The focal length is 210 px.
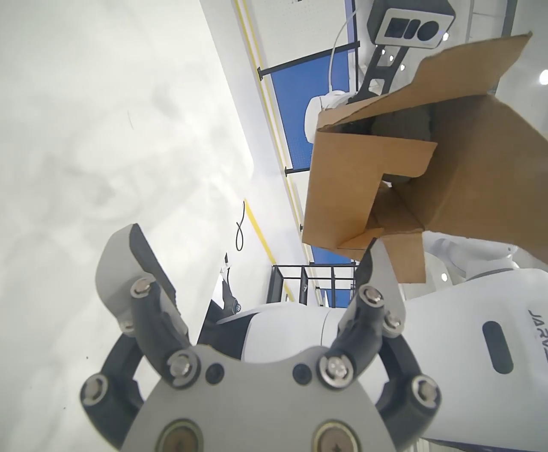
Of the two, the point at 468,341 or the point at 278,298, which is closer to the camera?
the point at 468,341

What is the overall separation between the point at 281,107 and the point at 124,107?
3.089 m

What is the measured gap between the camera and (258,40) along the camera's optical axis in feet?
7.628

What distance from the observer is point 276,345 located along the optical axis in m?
0.448

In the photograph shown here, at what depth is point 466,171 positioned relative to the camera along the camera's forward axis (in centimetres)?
10.0

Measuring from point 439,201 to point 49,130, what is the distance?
1.015 feet

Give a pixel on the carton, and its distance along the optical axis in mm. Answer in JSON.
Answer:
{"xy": [449, 171], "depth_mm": 109}

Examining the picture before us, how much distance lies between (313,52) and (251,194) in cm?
183.0

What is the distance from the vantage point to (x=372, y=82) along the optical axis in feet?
0.780

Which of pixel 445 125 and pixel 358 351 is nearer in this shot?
pixel 358 351

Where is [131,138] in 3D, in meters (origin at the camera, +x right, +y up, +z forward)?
(-0.163, 0.114, 0.250)

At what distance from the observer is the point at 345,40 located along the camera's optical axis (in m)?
2.135

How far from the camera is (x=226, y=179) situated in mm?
484

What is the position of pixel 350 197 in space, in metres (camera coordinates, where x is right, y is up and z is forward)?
(0.051, 0.019, 0.116)

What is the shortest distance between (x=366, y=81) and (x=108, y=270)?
0.309 meters

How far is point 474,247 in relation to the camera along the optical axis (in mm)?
397

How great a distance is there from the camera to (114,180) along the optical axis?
0.228 meters

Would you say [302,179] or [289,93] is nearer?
[289,93]
